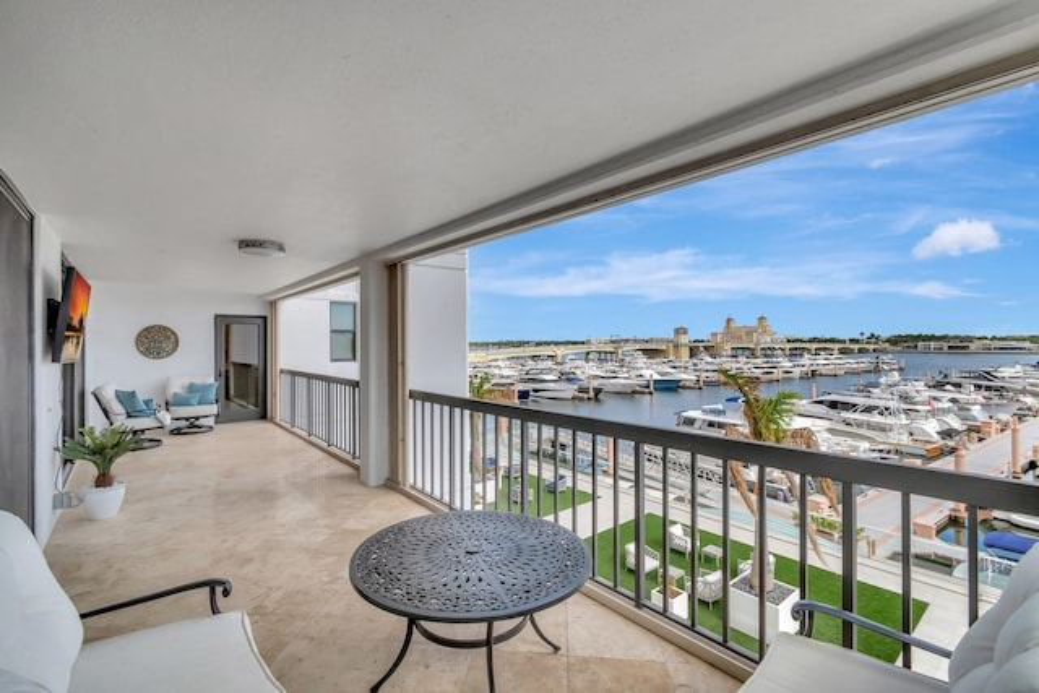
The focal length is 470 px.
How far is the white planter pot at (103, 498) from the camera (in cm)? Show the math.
Edge pixels: (81, 494), (125, 494)
Physical size ≈ 34.5 cm
Size in pixels = 125 - 81 = 44 px
Depth = focal length × physical size / size in pixels = 470 × 34.5 / 44 = 368.5 cm
